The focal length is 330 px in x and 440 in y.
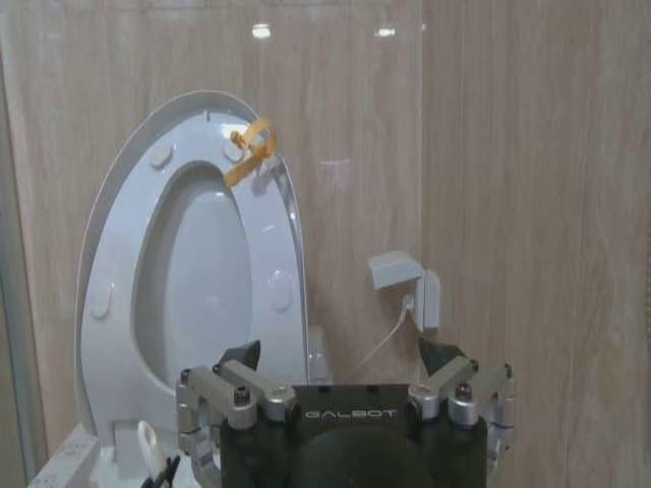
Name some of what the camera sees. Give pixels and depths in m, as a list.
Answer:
- lid (198,276): 0.612 m

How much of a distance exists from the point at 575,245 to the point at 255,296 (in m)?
0.439

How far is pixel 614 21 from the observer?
0.313 metres

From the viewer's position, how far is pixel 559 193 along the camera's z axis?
38.0 cm

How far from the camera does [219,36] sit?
2.753 ft

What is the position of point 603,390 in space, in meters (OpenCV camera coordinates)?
(0.274, 0.104, 0.321)

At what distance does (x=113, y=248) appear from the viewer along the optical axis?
57.2cm

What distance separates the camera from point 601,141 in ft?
1.066

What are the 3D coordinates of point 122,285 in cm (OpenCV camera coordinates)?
(-34.9, 4.4, 56.2)

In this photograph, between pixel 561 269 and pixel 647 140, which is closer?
pixel 647 140

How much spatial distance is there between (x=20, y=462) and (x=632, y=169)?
1.377 m

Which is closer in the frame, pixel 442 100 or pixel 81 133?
pixel 442 100

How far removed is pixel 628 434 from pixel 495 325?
228mm

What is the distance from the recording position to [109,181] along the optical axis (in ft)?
1.926

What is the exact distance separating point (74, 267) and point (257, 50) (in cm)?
66.2

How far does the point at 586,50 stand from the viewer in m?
0.344

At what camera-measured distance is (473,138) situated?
59.1cm

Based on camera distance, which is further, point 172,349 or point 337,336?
point 337,336
